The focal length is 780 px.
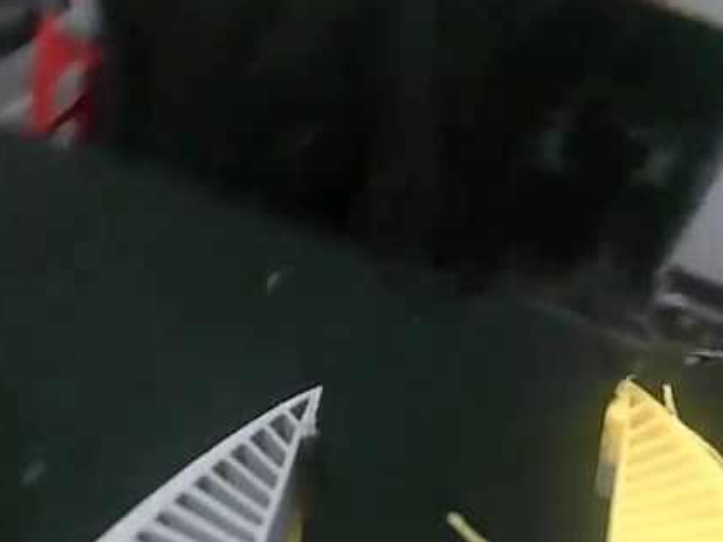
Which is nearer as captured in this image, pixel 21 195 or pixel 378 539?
pixel 378 539

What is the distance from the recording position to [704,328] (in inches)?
73.48

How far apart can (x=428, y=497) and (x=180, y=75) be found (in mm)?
405

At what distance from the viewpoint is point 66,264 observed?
414 millimetres

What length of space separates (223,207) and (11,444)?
0.197 m

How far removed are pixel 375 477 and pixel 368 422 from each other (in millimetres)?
32

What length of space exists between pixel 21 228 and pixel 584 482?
1.048 ft

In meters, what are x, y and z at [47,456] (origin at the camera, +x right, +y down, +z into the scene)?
(-0.127, 0.075, 0.329)

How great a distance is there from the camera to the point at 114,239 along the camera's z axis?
0.439 metres

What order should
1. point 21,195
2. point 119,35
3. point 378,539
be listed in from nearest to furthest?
point 378,539 < point 21,195 < point 119,35

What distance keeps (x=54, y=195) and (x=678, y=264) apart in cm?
172.6

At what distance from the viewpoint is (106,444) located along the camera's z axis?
0.340 metres

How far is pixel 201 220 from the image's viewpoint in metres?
0.469

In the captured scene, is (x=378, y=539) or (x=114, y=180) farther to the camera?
(x=114, y=180)

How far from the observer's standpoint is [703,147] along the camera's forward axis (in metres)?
1.648

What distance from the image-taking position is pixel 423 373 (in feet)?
1.366

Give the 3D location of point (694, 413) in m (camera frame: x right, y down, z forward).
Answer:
(0.193, 0.083, 0.446)

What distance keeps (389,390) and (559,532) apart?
10.6 cm

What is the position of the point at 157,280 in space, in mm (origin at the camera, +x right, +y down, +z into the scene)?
(-107, 5, 423)

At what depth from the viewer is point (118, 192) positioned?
18.53 inches

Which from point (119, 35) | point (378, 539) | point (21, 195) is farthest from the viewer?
point (119, 35)

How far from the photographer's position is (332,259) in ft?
1.547

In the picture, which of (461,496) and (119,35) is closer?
(461,496)
